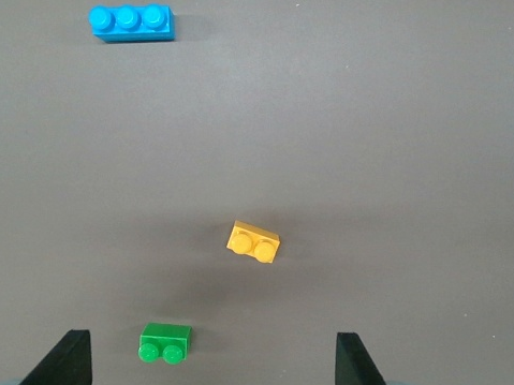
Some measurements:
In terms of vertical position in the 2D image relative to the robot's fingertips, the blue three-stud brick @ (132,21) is further up.
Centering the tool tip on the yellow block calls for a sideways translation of 1.0 in to the right.
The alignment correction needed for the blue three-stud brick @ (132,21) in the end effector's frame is 4.6 in to the left and 8.8 in up.
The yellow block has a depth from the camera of 20.7 in.
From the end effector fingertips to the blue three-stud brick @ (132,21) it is 16.6 in.
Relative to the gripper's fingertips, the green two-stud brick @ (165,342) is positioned 3.6 in to the left, 7.0 in down and 14.5 in forward.
